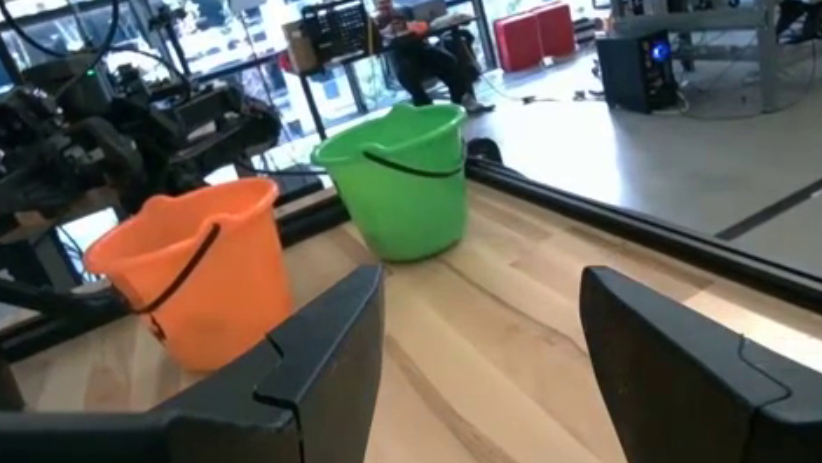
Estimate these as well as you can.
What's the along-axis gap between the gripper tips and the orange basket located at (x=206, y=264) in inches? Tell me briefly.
It's 12.0 inches.

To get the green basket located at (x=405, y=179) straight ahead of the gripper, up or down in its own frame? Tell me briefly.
Move down.

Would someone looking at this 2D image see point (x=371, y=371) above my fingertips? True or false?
False.

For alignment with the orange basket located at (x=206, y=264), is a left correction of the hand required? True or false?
true

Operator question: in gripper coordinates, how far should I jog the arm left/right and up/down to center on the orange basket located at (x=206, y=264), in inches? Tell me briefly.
Shift 7.9 inches to the left and 5.8 inches down.

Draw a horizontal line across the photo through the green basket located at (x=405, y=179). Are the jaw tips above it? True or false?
False.

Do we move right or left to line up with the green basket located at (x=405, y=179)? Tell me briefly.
Left, no doubt.

